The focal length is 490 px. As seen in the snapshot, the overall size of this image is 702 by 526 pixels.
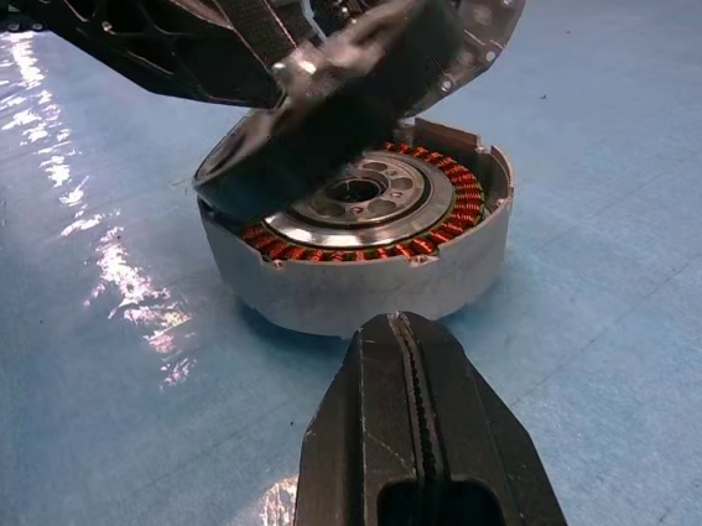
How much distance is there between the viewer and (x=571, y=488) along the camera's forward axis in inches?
4.37

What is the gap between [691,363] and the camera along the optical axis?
13.6cm

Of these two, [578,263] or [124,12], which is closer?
[124,12]

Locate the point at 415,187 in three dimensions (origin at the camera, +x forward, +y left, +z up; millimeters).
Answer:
(157, -20, 24)

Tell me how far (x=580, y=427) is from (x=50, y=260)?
19.4cm

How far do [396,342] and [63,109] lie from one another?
328 mm

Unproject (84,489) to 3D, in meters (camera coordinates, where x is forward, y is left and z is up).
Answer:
(0.116, 0.065, -0.056)

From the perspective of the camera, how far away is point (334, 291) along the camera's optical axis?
0.407 feet

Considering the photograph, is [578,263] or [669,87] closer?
[578,263]

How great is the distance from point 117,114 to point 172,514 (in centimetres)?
26.8

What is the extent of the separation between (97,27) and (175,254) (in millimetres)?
106

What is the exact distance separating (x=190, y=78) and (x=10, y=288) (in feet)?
0.421

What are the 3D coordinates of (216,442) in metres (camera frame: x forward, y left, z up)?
(0.125, 0.035, -0.047)

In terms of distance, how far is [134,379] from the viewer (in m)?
0.142

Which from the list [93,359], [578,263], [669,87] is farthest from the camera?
[669,87]

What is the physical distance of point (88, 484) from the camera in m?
0.118

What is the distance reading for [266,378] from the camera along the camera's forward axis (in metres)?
0.140

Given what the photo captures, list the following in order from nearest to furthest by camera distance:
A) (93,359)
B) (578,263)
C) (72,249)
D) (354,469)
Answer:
(354,469) → (93,359) → (578,263) → (72,249)

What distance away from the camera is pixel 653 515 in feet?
0.347

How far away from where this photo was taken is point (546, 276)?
16.6 cm

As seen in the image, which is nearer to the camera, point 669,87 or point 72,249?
point 72,249

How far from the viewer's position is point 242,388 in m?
0.138
